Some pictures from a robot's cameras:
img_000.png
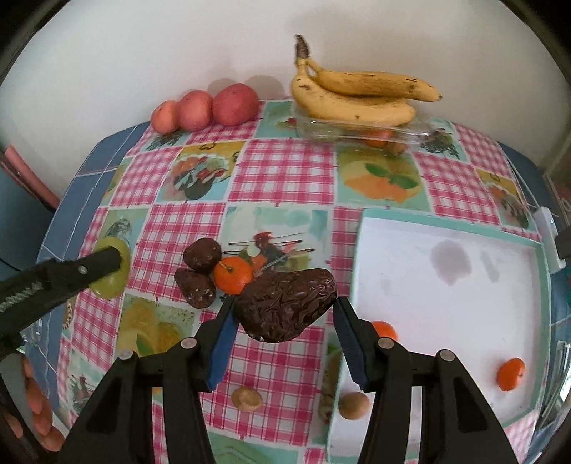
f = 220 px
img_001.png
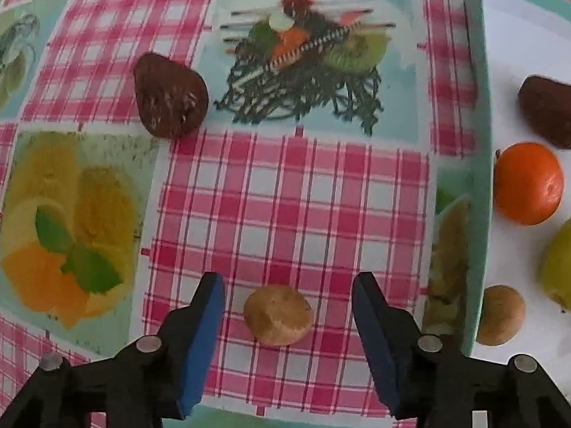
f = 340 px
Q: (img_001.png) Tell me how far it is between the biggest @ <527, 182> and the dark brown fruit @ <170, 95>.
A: 6.0 inches
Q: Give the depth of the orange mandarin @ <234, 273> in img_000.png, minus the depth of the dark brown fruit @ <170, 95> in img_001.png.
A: 2.2 inches
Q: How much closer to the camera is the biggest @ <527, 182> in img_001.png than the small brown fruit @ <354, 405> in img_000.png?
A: 1.0 inches
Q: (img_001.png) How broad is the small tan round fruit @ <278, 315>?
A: 1.1 inches
